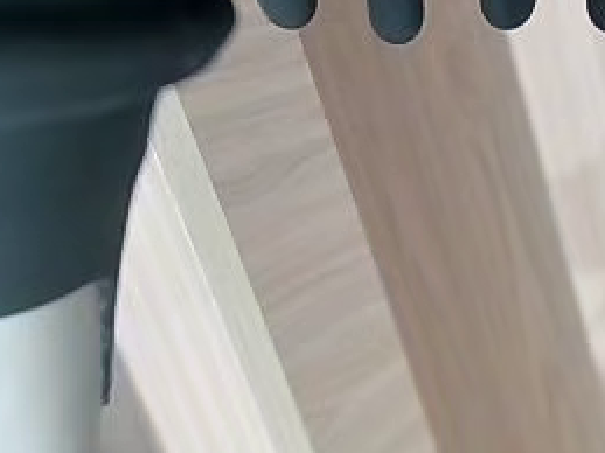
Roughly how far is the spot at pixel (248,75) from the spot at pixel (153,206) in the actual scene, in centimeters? Roughly 41.6 centimeters.
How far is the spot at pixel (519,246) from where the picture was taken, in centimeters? Roughly 64.3 centimeters.
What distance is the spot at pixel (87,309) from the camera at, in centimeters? Roughly 7.3 centimeters.
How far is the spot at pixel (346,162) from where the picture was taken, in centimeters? Roughly 74.3 centimeters.
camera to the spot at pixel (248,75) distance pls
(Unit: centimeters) Roughly 69.1 centimeters.
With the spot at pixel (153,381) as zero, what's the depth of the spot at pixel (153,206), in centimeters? Roughly -5.7 centimeters.
